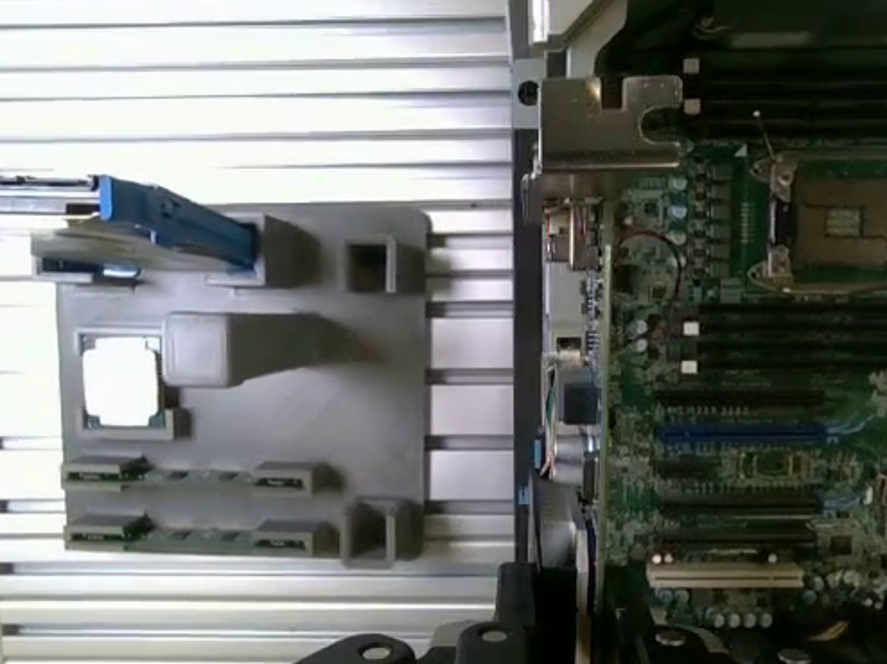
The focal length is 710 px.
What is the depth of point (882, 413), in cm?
39.3
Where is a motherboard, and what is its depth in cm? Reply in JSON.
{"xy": [843, 316], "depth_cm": 38.5}
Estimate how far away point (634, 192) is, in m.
0.385
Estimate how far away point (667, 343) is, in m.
0.391
